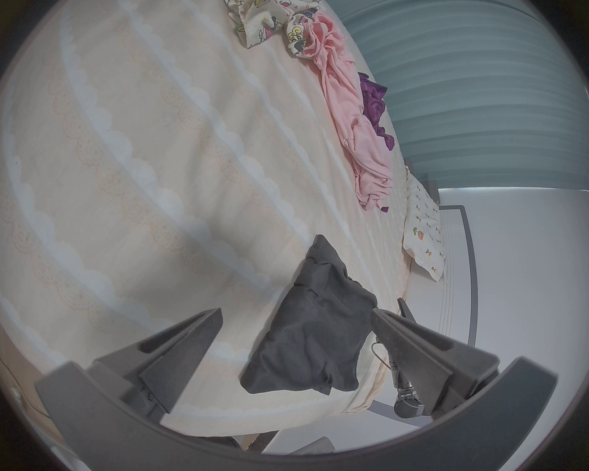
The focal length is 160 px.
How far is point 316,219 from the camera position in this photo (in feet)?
0.71

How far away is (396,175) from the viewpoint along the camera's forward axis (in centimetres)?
68.5

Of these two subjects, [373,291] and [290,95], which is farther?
[373,291]

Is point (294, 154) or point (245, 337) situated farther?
point (294, 154)

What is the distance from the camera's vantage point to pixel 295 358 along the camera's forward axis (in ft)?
0.52

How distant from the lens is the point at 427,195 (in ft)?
3.16

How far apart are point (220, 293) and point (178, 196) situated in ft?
0.28

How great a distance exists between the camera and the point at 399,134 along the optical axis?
1111 millimetres

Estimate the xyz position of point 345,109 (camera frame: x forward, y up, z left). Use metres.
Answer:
(0.256, 0.244, -0.099)

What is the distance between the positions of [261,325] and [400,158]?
1.18m

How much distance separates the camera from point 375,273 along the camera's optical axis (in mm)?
417

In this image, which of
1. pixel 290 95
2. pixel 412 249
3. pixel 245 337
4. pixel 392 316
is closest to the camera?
pixel 392 316

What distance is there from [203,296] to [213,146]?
4.88 inches

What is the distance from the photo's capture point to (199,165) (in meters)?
0.11

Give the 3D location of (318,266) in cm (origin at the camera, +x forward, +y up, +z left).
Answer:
(18.5, -3.6, -2.7)

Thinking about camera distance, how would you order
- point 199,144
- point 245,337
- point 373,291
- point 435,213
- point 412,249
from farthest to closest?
point 435,213 → point 412,249 → point 373,291 → point 245,337 → point 199,144

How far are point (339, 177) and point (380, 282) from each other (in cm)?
36.5

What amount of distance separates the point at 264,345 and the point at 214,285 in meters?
0.08

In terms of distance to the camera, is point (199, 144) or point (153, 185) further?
point (199, 144)

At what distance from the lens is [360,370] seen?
39.8cm

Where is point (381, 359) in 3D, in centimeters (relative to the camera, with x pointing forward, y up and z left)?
(60.0, -59.2, -41.7)

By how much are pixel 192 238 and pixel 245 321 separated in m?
0.09

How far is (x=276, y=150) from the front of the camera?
16.6 centimetres
